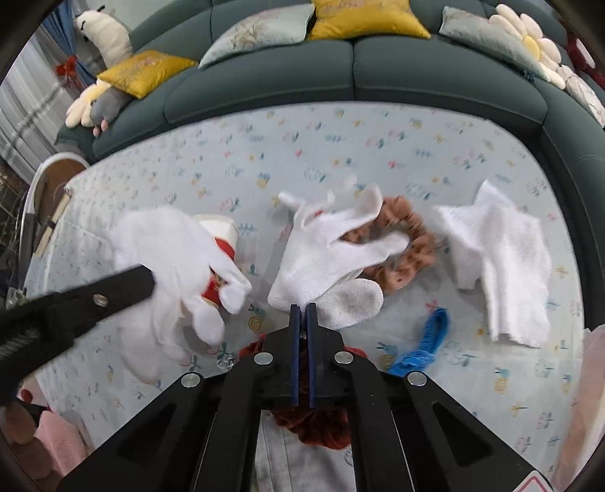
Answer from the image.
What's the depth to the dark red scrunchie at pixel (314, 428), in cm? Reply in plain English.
Looking through the camera, the dark red scrunchie at pixel (314, 428) is about 10.0cm away.
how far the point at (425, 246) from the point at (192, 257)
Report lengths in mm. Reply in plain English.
Going straight from the point at (425, 246) to the point at (192, 257) covers 155mm.
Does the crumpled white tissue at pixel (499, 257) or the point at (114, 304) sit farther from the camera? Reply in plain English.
Measured from the camera, the farther of the crumpled white tissue at pixel (499, 257) and the point at (114, 304) is the crumpled white tissue at pixel (499, 257).
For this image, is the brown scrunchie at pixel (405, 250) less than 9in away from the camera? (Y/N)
Y
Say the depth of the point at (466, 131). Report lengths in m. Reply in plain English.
From the viewpoint of this photo, the point at (466, 131) is 0.211m away.
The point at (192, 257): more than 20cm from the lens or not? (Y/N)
N
